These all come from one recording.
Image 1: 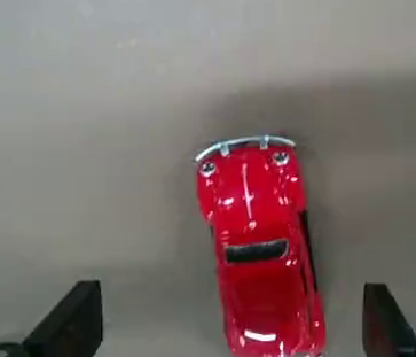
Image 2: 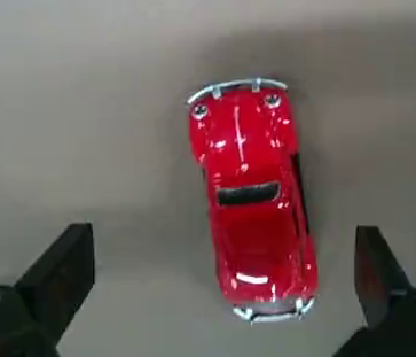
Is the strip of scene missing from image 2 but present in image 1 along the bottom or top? top
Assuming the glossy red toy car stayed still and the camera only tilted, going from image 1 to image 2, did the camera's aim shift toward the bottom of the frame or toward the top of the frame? toward the bottom of the frame
